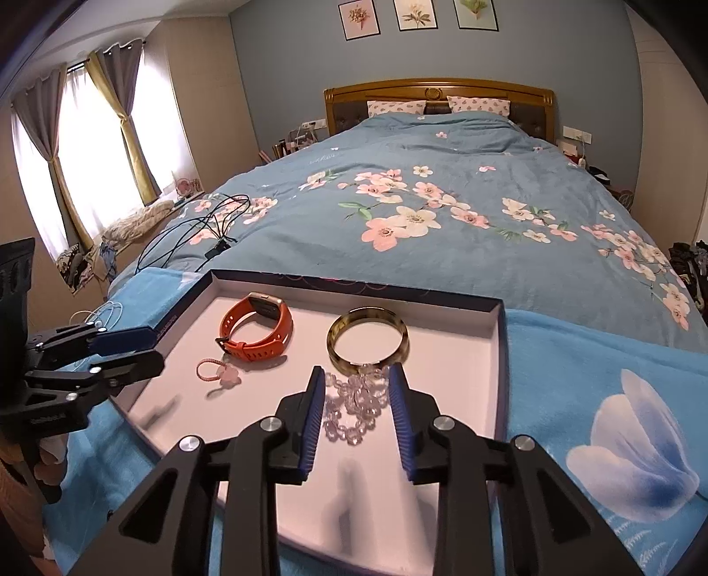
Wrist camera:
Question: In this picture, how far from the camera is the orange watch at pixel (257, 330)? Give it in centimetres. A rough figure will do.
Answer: About 24 centimetres.

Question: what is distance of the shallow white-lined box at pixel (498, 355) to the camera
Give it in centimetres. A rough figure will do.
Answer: About 16 centimetres.

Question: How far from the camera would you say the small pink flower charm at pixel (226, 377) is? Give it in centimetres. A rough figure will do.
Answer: About 20 centimetres.

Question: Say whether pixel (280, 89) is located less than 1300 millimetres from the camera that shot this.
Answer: No.

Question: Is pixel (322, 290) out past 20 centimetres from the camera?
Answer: Yes.

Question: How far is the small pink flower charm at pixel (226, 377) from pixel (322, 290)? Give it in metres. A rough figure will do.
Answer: About 0.11 metres.

